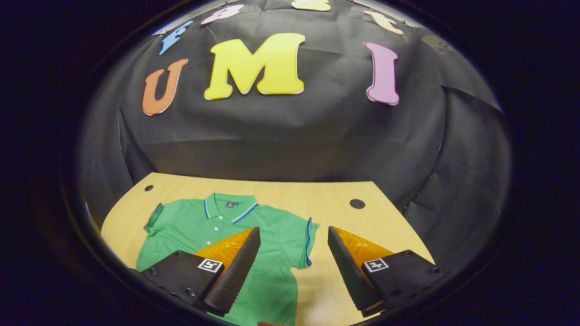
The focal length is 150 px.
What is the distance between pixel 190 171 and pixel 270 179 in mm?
360

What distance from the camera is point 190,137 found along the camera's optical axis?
45.0 centimetres

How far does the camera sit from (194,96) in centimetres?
39.0

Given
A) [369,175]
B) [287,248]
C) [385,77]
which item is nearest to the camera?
[287,248]

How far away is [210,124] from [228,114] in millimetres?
83

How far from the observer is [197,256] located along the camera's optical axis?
0.06 meters

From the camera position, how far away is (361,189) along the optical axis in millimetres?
510

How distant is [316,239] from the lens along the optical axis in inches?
11.84

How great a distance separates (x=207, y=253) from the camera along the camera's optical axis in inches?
3.07

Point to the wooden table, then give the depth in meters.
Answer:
(335, 217), 0.374 meters

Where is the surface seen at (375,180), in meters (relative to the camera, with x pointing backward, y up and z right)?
(-0.553, -0.065, 0.364)

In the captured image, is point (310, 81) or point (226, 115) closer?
point (310, 81)

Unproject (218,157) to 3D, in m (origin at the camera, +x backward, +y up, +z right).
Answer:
(-0.500, 0.040, -0.274)

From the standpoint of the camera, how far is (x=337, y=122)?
44.2cm

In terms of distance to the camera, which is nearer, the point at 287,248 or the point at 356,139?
the point at 287,248

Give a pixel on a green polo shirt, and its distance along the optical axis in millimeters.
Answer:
(213, 226), 307 millimeters

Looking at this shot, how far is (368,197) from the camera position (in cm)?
45.5

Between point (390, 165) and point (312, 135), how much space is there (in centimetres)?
36.7

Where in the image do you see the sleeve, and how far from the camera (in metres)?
(303, 242), 0.294 metres

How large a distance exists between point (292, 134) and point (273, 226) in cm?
32.0
